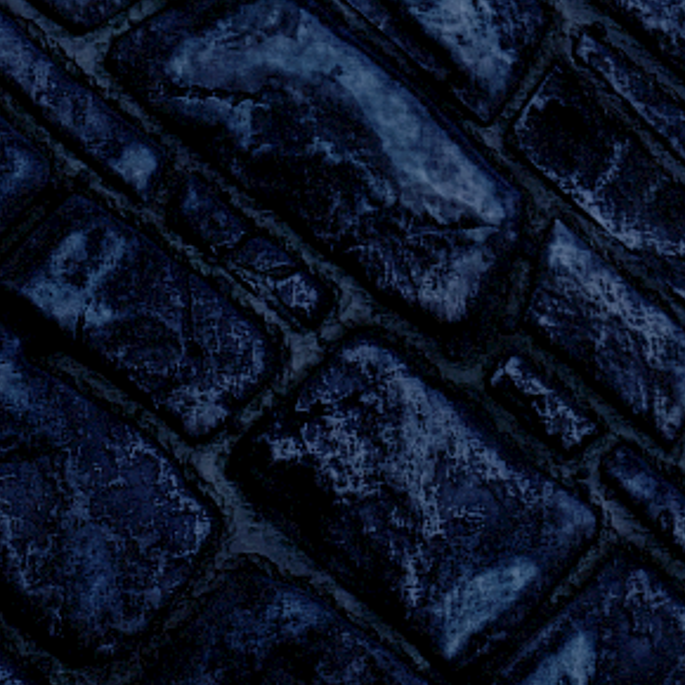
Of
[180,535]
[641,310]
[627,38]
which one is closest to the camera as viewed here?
[180,535]

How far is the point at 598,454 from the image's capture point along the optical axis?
2.08 m

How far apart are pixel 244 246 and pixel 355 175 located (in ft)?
1.21

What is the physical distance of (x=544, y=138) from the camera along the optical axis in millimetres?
2282

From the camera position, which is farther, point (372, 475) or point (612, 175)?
point (612, 175)

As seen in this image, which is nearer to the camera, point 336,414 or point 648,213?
point 336,414

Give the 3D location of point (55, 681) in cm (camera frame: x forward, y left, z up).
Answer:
(186, 75, -89)

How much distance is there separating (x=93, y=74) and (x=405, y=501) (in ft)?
4.69

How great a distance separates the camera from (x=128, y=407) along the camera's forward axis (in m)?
2.04

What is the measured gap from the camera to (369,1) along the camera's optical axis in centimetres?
234

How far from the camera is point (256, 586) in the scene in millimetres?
1947

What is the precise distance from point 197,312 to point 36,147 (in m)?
0.61

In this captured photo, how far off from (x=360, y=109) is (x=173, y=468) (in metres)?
1.12

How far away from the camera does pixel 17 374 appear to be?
6.70 ft

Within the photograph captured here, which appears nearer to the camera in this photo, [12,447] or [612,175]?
[12,447]

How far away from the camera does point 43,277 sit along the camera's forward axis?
6.91 ft

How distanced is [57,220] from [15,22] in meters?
0.55

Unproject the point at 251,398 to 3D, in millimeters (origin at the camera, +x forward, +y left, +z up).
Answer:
(2062, 245, -166)

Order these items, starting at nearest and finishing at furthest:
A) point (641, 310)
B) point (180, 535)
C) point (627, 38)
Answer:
point (180, 535)
point (641, 310)
point (627, 38)

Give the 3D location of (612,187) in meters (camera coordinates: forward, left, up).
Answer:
(2.26, -0.78, 0.42)

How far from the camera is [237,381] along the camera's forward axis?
2070mm

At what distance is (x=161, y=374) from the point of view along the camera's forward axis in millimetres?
2064

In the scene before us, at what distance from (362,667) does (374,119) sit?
4.97ft
